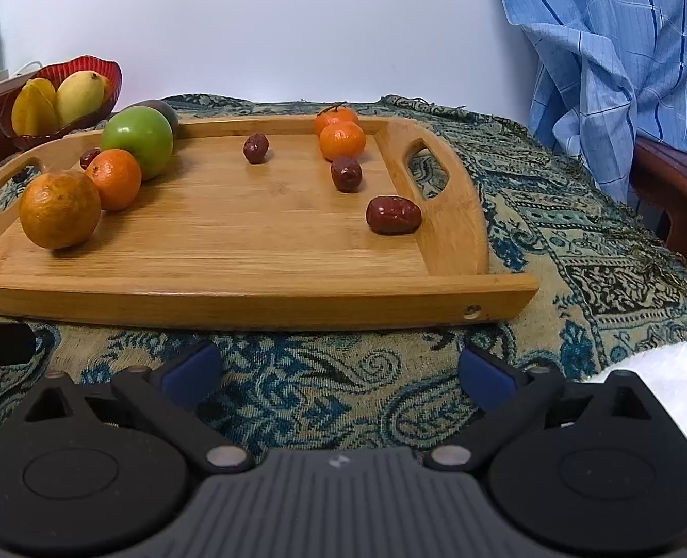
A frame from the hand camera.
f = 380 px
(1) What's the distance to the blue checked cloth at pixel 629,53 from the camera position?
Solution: The depth is 17.3 inches.
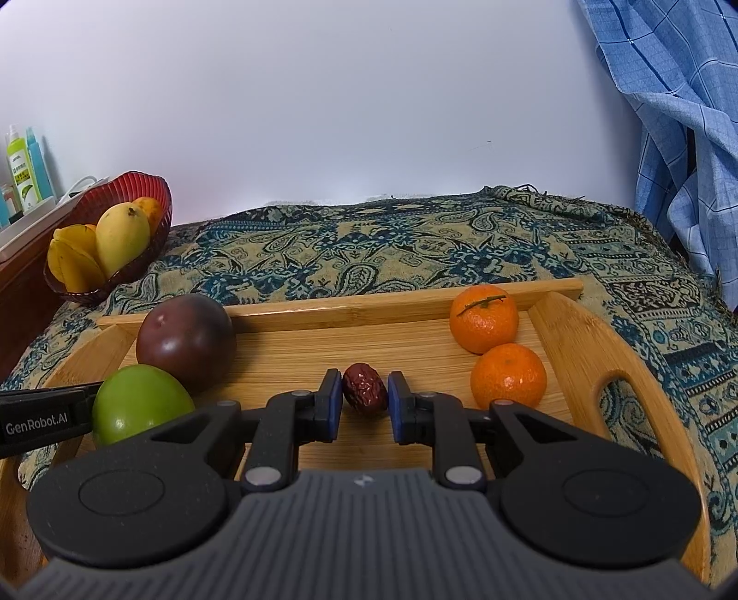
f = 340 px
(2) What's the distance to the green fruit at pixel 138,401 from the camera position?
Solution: The depth is 4.7 inches.
